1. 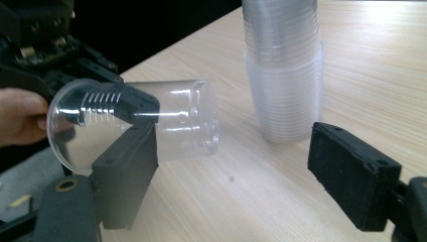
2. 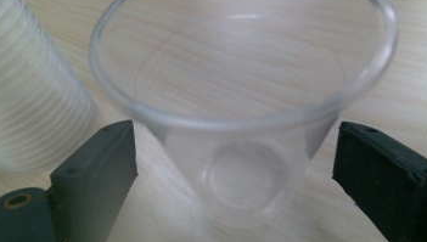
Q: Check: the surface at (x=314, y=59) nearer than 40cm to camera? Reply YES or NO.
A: YES.
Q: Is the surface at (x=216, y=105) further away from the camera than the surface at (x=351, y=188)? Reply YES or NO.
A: YES.
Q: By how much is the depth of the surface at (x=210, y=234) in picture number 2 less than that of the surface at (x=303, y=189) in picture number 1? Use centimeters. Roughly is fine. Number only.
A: 7
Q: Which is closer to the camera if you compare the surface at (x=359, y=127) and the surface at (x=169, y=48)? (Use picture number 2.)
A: surface at (x=359, y=127)
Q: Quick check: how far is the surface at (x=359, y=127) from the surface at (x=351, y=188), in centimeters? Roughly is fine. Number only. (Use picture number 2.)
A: 2
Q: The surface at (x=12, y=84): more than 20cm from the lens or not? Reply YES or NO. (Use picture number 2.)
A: NO.
